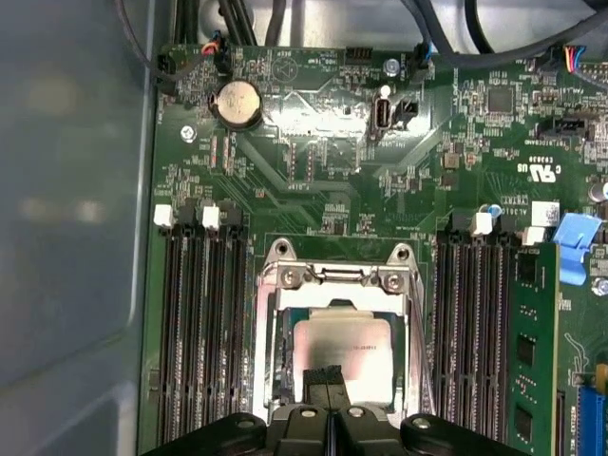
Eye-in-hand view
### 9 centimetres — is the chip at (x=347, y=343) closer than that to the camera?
Nope.

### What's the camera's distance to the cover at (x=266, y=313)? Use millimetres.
170 millimetres.

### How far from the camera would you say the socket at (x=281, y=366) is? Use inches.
6.6 inches.

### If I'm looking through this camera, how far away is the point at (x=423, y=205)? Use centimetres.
17.5 centimetres.

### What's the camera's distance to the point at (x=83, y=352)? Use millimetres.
131 millimetres.

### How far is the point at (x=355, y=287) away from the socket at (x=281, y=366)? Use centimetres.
4.9 centimetres.

